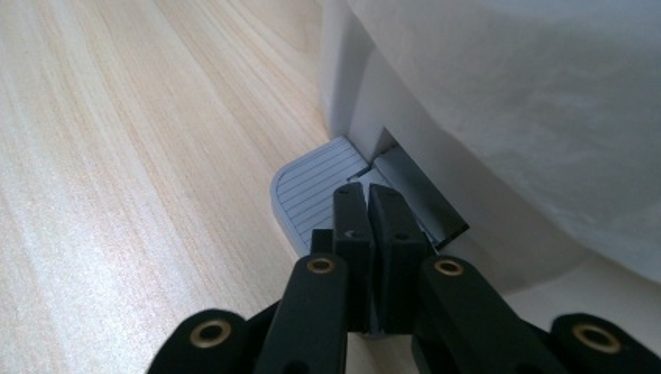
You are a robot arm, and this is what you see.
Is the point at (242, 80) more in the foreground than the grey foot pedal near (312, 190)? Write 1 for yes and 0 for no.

0

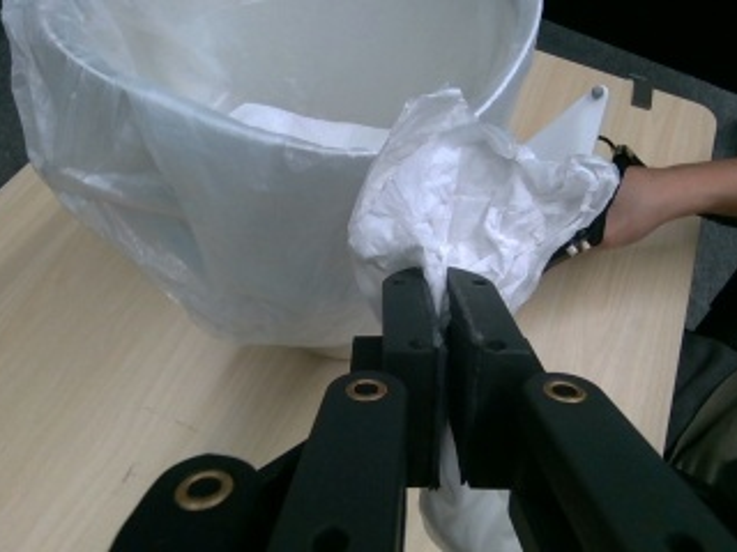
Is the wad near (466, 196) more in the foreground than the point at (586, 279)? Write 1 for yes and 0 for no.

1

